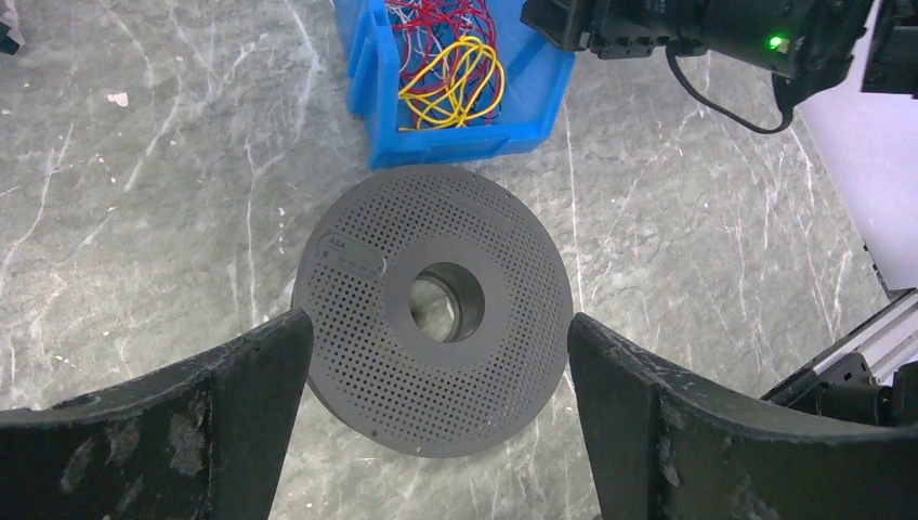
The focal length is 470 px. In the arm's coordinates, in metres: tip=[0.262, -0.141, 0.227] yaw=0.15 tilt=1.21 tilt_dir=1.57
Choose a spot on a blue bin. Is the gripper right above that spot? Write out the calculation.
Blue bin: at (537, 64)
Where the gripper would land: (355, 357)
Gap right in the picture: about 0.126 m
Gap up in the picture: about 0.237 m
Picture right, in the arm's axes = (cos(yaw), sin(yaw)) = (cos(0.15), sin(0.15)) = (0.989, 0.149)
Picture up, in the arm's axes = (-sin(yaw), cos(yaw)) = (-0.149, 0.989)
Move = gap right * picture right + gap up * picture up = 0.126 * (0.989, 0.149) + 0.237 * (-0.149, 0.989) = (0.089, 0.253) m
Target = tip + move = (0.262, -0.141) + (0.089, 0.253) = (0.351, 0.112) m
Distance to move = sqrt(0.089^2 + 0.253^2) = 0.268 m
Lined up (within 0.02 m)? 0.268 >= 0.02, so no
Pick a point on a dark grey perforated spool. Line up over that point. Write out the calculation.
Dark grey perforated spool: at (431, 395)
Where the gripper would land: (355, 357)
Gap right in the picture: about 0.049 m
Gap up in the picture: about -0.022 m
Picture right, in the arm's axes = (cos(yaw), sin(yaw)) = (cos(0.15), sin(0.15)) = (0.989, 0.149)
Picture up, in the arm's axes = (-sin(yaw), cos(yaw)) = (-0.149, 0.989)
Move = gap right * picture right + gap up * picture up = 0.049 * (0.989, 0.149) + (-0.022) * (-0.149, 0.989) = (0.052, -0.014) m
Target = tip + move = (0.262, -0.141) + (0.052, -0.014) = (0.314, -0.155) m
Distance to move = sqrt(0.052^2 + (-0.014)^2) = 0.054 m
Lined up to begin with (within 0.02 m)? 0.054 >= 0.02, so no
